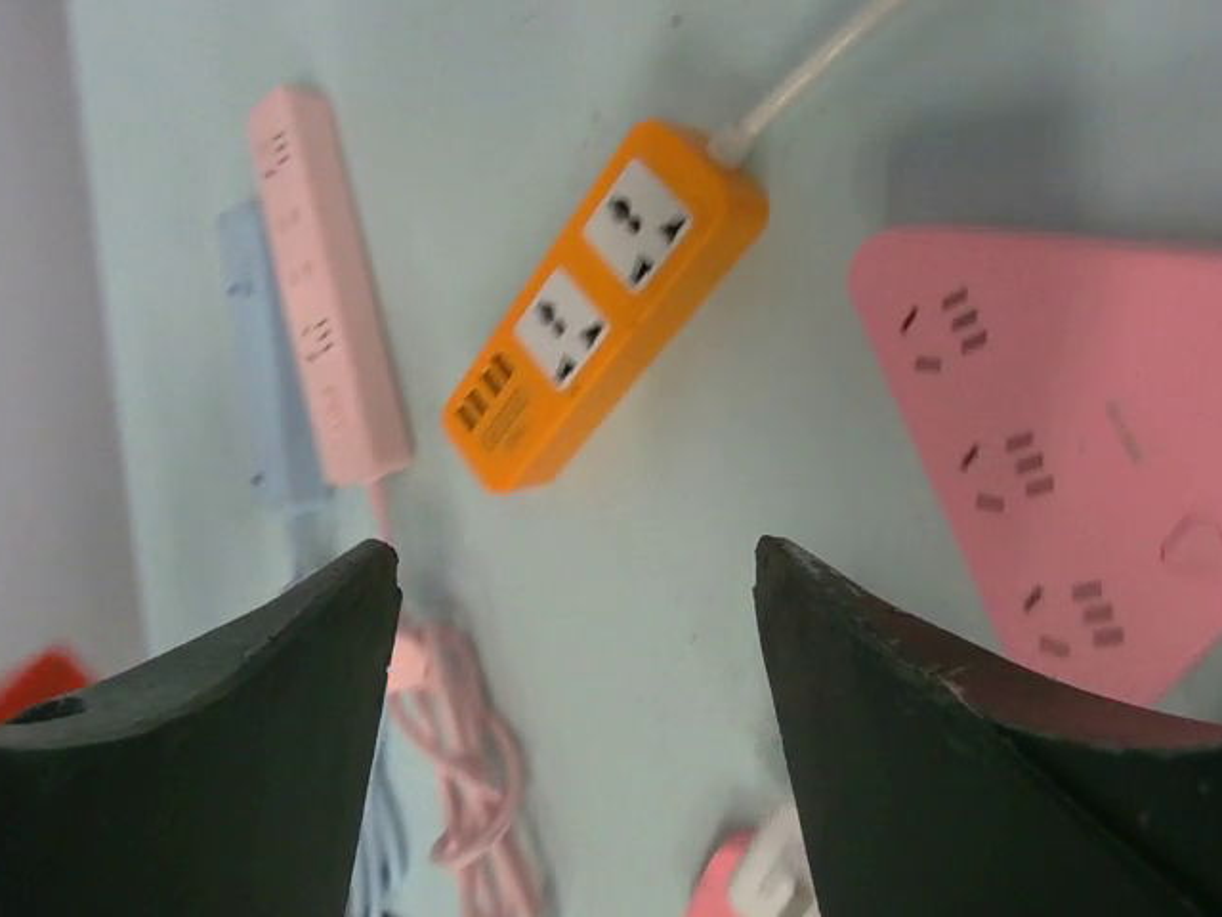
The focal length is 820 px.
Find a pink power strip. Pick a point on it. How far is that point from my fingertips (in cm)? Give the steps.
Where the fingertips would meet: at (574, 556), depth ≈ 14.9 cm
Pink power strip: at (319, 258), depth ≈ 40.6 cm
Ahead = object depth - fingertip depth = 40.6 - 14.9 = 25.7 cm
Right of the fingertips ≈ -12.7 cm
Down from the fingertips ≈ -11.8 cm
Distance = √(ahead² + right² + down²) = √(25.7² + (-12.7)² + (-11.8)²) = 31.0 cm
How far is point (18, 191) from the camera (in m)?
0.652
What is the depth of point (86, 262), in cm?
69.3
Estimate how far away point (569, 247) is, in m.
0.304
